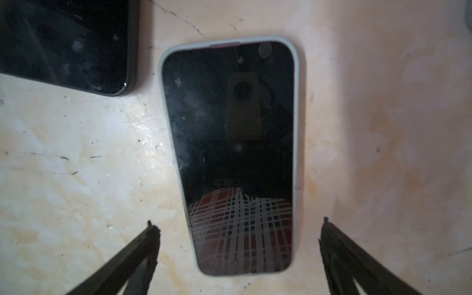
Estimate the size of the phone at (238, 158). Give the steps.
Actual span ≈ 14.7 cm
Edge pixels: (225, 41), (251, 273)
Apparent span = √((251 - 225)² + (273 - 41)²) = 233 px
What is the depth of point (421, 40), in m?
0.093
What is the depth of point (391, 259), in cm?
13.6
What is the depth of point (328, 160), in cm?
11.2
